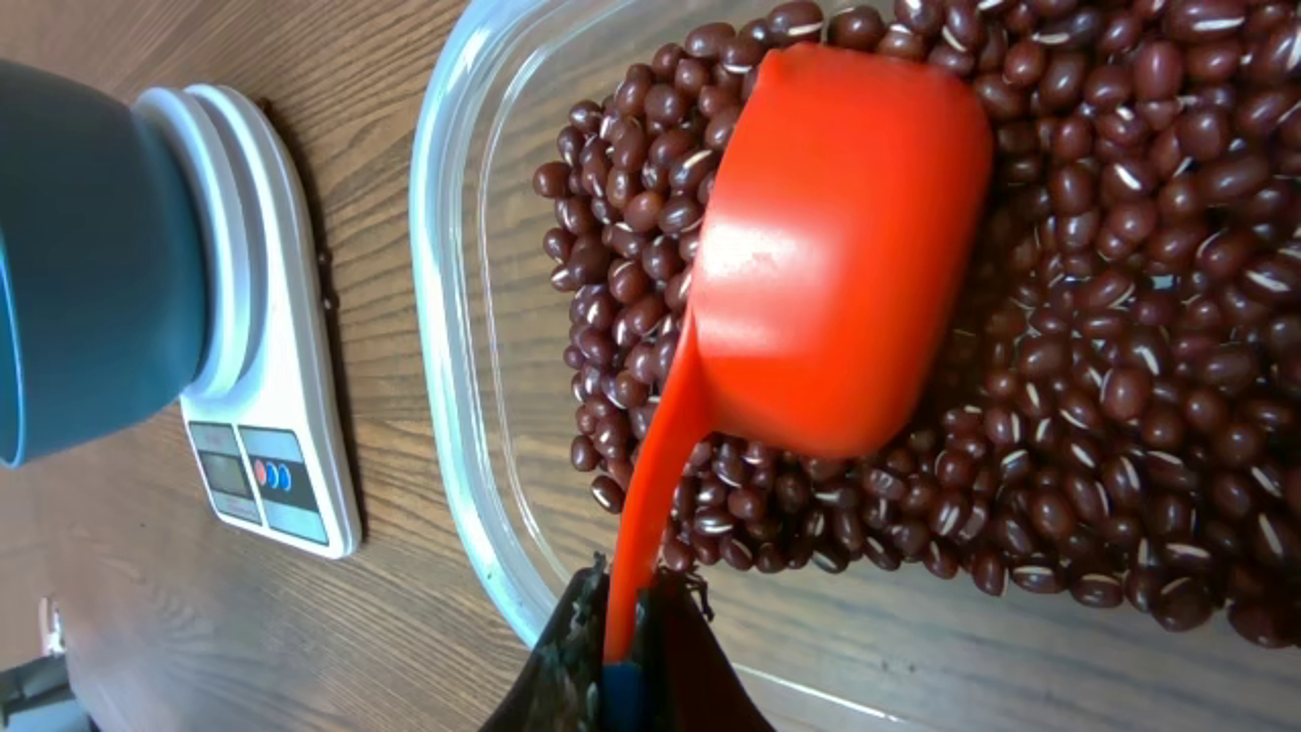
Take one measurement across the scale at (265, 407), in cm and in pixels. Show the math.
Physical size ≈ 21.2 cm
Edges: (208, 86), (282, 542)
Size in pixels = √((282 − 208)² + (542 − 86)²) = 462 px
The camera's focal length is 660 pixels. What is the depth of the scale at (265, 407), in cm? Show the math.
Distance = focal length × physical size ÷ size in pixels = 660 × 21.2 ÷ 462 = 30.3 cm
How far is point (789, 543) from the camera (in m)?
0.120
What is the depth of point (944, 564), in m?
0.110
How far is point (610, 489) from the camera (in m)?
0.129
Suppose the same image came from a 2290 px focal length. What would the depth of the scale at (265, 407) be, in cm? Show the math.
Distance = focal length × physical size ÷ size in pixels = 2290 × 21.2 ÷ 462 = 105.1 cm
